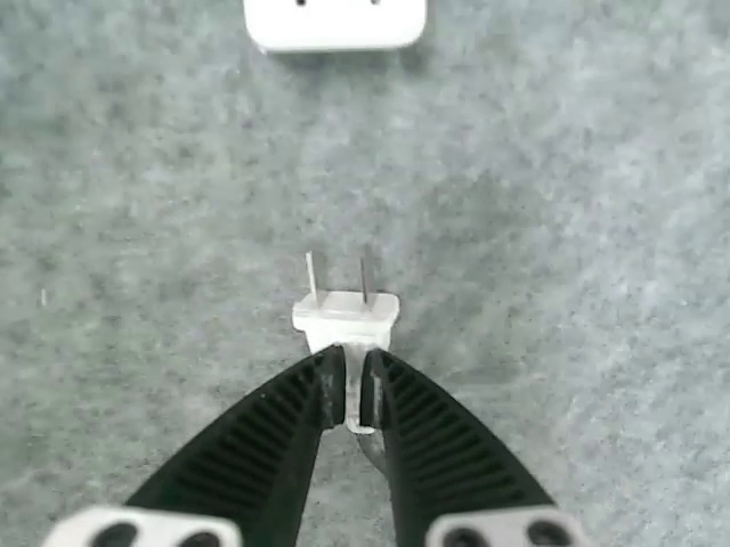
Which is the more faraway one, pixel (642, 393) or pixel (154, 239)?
Pixel (642, 393)
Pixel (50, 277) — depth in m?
0.119m
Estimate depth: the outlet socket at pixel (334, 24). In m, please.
0.088m
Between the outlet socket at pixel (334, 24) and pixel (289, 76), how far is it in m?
0.024m
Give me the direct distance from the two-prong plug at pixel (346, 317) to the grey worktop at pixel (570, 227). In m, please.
0.065m
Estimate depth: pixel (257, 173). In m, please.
0.116m
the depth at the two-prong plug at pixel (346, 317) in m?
0.125m
